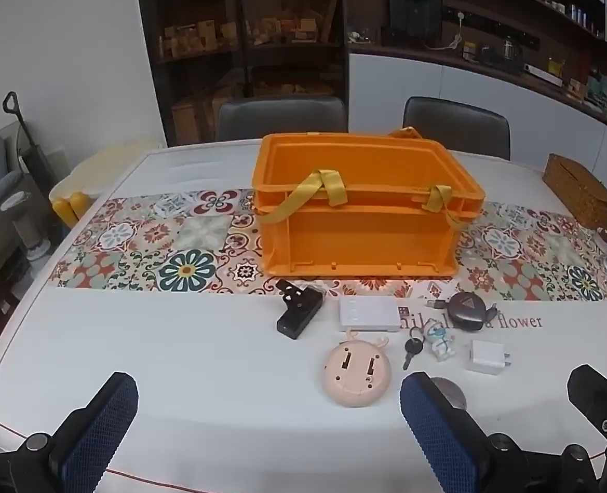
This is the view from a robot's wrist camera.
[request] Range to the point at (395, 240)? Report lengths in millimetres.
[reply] About 415 millimetres
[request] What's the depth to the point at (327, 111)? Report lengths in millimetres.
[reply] About 863 millimetres
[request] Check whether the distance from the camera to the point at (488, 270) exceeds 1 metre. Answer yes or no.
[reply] No
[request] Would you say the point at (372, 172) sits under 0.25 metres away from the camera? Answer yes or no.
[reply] No
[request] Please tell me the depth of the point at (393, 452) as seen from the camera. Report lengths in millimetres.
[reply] About 260 millimetres
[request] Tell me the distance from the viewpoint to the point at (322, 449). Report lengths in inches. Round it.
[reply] About 10 inches
